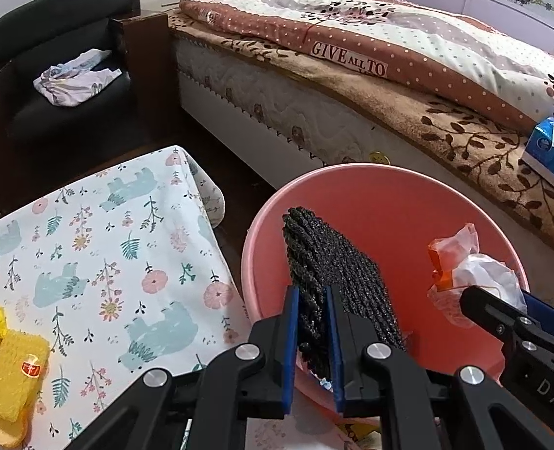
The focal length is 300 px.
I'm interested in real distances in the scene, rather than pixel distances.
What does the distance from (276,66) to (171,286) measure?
21.72 inches

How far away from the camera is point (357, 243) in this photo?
1.003 feet

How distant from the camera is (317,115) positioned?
58.5cm

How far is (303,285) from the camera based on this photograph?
5.10 inches

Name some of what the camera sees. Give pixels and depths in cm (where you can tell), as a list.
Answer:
- black armchair (56, 58)
- bed (413, 74): 43.0 cm
- pink bin (413, 200): 26.9 cm
- black foam net (334, 274)
- floral tablecloth (95, 258): 23.3 cm

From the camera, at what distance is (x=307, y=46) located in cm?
57.2

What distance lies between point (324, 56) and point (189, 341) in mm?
575

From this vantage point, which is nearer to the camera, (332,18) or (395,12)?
(395,12)

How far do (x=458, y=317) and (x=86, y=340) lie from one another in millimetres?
260

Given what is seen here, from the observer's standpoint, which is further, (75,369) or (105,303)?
(105,303)

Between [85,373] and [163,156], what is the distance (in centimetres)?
23.3

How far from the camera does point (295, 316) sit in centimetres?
9.7

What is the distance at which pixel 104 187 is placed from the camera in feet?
0.926

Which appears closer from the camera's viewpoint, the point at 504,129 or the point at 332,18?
the point at 504,129

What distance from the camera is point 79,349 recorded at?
0.178m

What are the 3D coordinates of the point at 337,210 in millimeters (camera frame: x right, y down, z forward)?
(57, -13, 279)

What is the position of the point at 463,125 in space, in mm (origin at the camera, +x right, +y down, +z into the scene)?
(290, -158, 389)

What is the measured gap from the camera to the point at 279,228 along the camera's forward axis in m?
0.235
